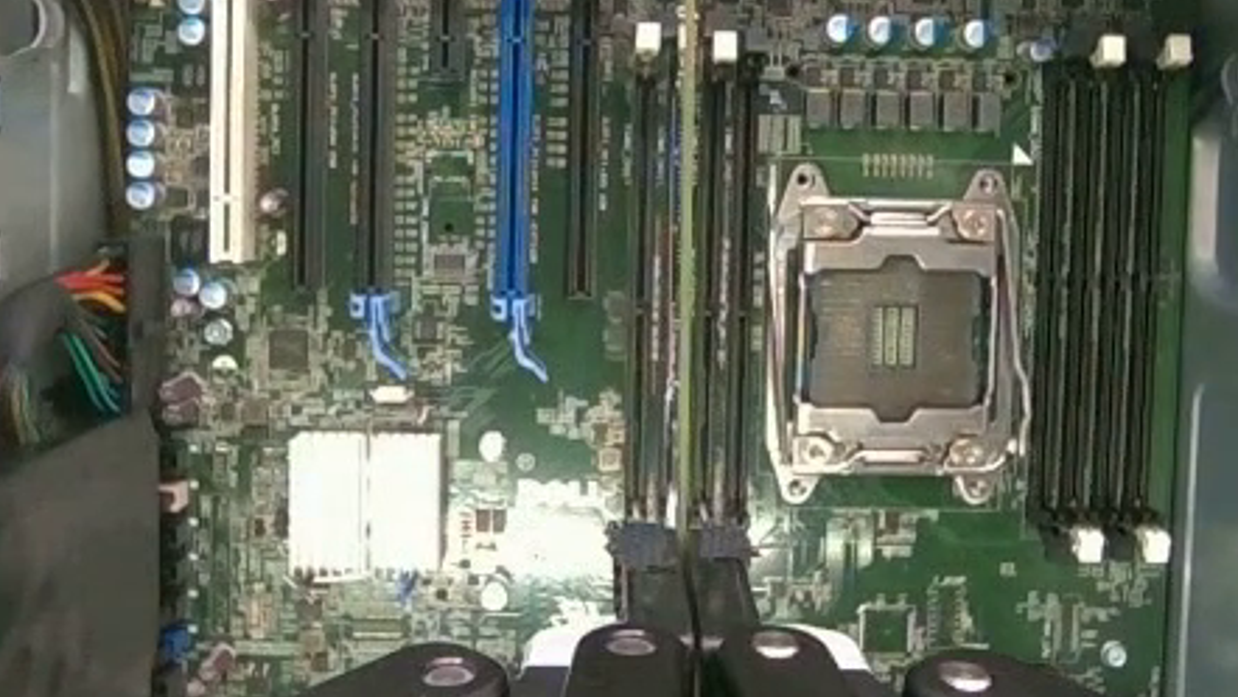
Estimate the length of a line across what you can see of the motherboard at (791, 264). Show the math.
Physical span: about 30.6 cm
Opposite edges: (175, 281), (1180, 254)
Span in the image = sqrt((1180 - 175)^2 + (281 - 254)^2) = 1005 px
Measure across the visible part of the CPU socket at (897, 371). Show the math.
Physical span: about 8.4 cm
Opposite edges: (897, 200), (897, 474)
Span in the image = 474 - 200 = 274 px
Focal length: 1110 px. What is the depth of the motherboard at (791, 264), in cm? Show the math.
Depth = focal length * physical span / span in the image = 1110 * 30.6 / 1005 = 33.8 cm
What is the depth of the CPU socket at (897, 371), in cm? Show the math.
Depth = focal length * physical span / span in the image = 1110 * 8.4 / 274 = 34.0 cm
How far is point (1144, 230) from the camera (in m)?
0.337
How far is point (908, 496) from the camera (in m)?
0.342
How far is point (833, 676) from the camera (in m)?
0.104
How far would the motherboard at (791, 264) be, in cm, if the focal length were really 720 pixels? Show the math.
Depth = focal length * physical span / span in the image = 720 * 30.6 / 1005 = 21.9 cm
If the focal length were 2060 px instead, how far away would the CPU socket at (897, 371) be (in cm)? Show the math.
Depth = focal length * physical span / span in the image = 2060 * 8.4 / 274 = 63.2 cm
